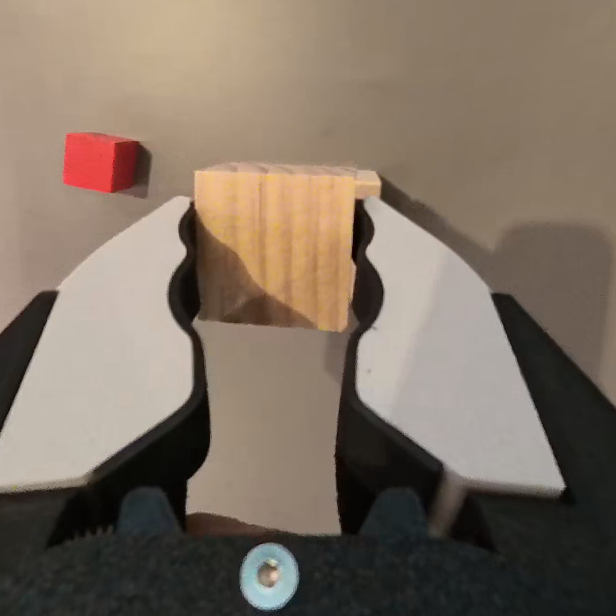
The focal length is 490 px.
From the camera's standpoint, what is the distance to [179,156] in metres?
0.235

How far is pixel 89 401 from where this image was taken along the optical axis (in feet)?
0.236

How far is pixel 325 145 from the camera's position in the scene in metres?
0.228

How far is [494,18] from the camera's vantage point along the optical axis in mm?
203

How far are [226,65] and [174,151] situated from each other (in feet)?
0.163

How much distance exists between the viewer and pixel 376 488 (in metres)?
0.081

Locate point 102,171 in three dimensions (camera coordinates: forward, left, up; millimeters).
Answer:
(216, 98, 66)

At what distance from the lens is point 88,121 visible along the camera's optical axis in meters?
0.232

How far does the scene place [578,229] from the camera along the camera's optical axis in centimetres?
23.4

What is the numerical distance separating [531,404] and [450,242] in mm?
176

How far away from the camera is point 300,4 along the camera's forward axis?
0.674 feet

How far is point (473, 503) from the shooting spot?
0.066 metres

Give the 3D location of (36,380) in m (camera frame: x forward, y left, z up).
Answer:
(0.074, 0.042, -0.010)

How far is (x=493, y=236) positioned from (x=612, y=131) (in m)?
0.068

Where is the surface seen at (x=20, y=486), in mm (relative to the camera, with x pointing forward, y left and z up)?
(63, 36, -22)
